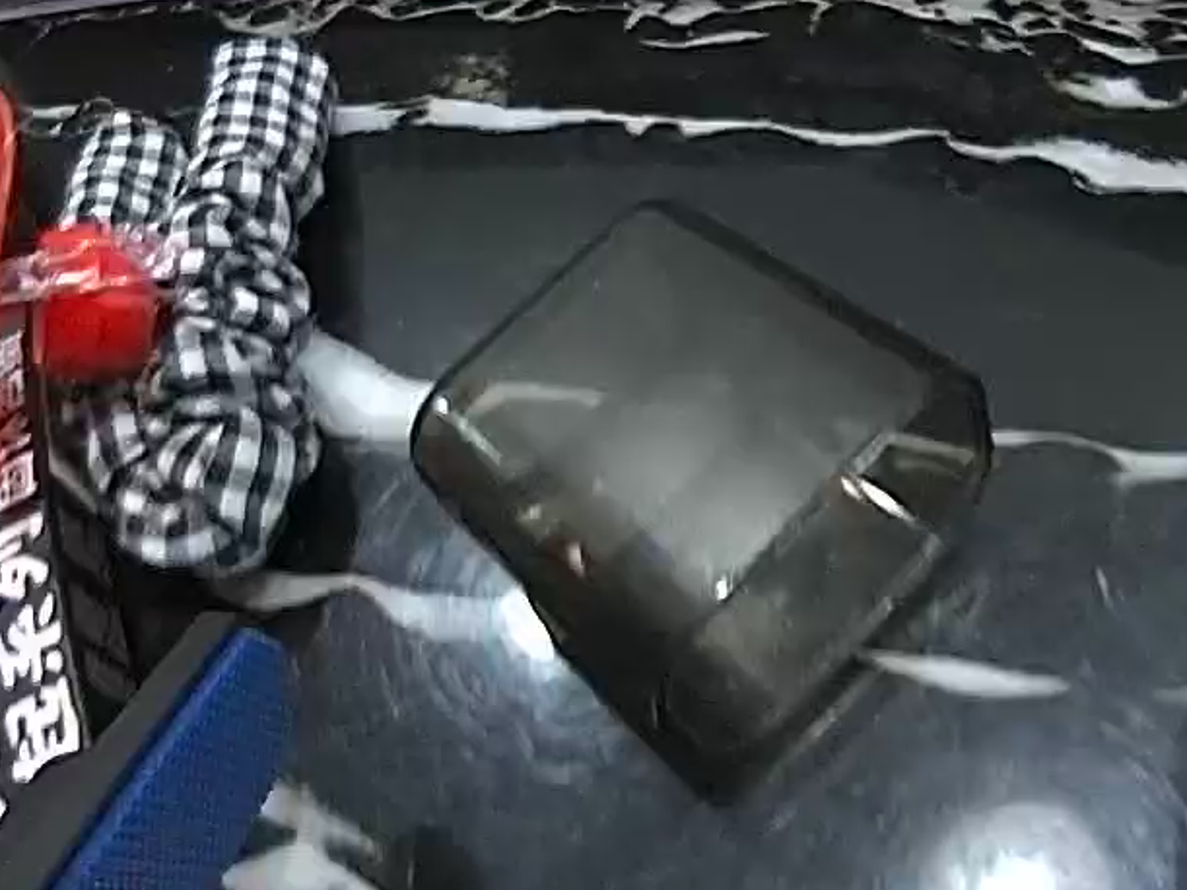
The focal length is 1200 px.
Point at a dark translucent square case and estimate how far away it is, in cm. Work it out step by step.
Location: (700, 486)
Opposite edges: (548, 628), (865, 310)
Size in pixels = √((865 − 548)² + (628 − 310)²) = 449 px
True size ≈ 4.3 cm
Distance = focal length × true size / size in pixels = 1200 × 4.3 / 449 = 11.5 cm
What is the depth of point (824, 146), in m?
0.180
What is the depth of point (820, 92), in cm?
18.8
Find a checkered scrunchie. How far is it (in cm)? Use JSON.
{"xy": [234, 311], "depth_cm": 14.6}
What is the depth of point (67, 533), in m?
0.137
